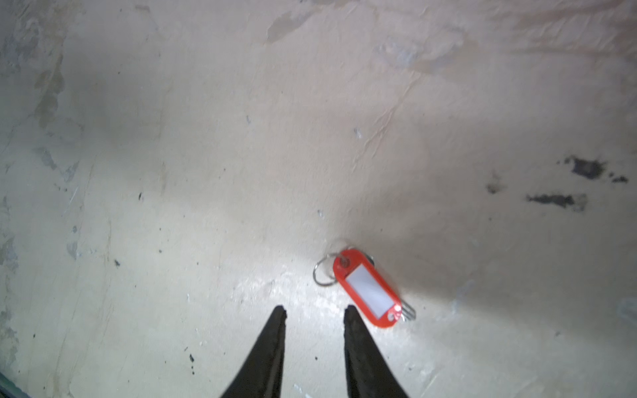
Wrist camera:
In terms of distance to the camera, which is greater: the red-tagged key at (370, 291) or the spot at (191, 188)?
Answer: spot at (191, 188)
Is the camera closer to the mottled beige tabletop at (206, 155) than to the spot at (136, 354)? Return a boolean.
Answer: true
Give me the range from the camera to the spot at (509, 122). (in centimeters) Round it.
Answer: 12
